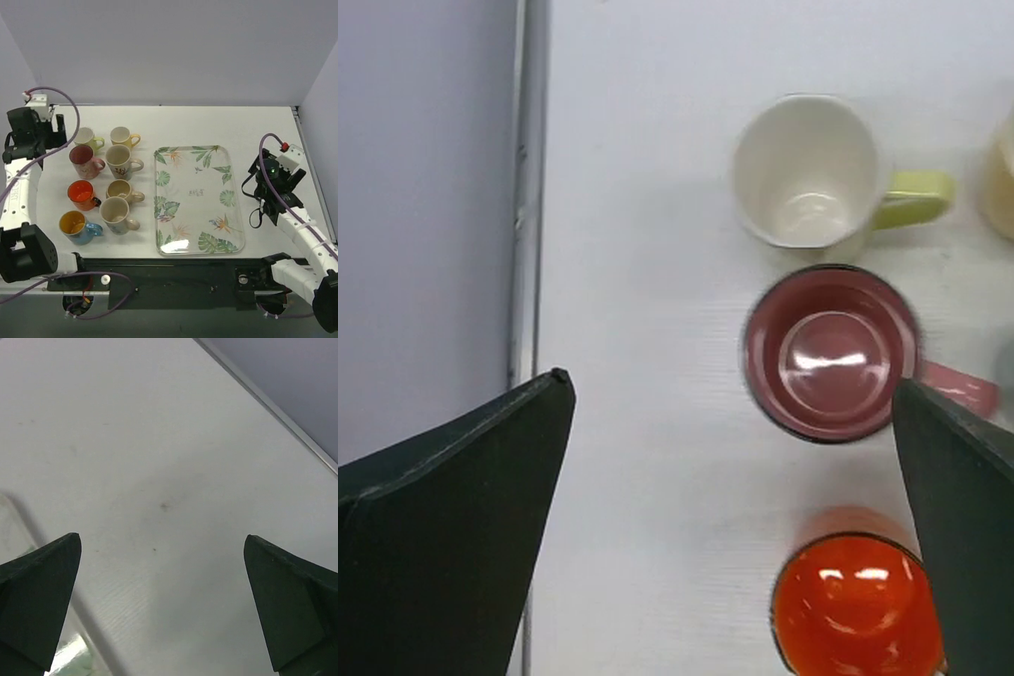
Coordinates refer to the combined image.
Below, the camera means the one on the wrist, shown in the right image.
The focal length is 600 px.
How distant is the green handle at (917, 198) from the gripper fingertips? Approx. 0.196 metres
Give the along-axis distance from the fingertip plane to the orange mug at (858, 613). Approx. 0.006 metres
teleop check: sideways distance from claw to the orange mug at (858, 613)? 0.069 metres right
